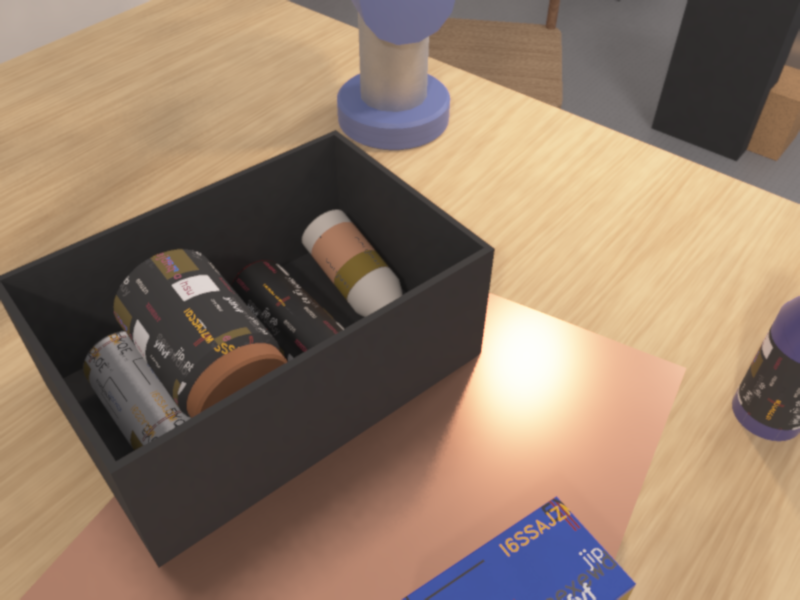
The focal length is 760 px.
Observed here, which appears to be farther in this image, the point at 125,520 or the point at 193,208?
the point at 193,208

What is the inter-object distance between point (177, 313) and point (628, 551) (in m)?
0.348

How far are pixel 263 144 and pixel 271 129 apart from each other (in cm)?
3.1

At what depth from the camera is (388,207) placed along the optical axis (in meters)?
0.642

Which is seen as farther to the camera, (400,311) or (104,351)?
(104,351)

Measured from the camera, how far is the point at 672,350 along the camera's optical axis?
0.647 m

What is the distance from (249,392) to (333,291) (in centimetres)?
23.7

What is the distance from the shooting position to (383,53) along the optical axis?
793mm

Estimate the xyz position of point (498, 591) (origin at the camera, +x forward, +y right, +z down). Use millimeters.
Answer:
(428, 56, 165)

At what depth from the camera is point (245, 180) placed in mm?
623

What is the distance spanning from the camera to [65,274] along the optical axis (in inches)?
22.15

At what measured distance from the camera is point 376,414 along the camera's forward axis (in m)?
0.585

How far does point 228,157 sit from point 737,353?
1.821 feet

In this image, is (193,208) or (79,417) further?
(193,208)

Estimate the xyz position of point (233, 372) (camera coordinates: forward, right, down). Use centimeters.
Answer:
(48.6, -10.7, 4.7)

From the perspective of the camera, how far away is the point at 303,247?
71.7 centimetres

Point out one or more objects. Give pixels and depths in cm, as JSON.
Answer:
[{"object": "bottle", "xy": [351, 263], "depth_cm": 63.6}]

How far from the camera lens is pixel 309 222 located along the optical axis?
702 millimetres
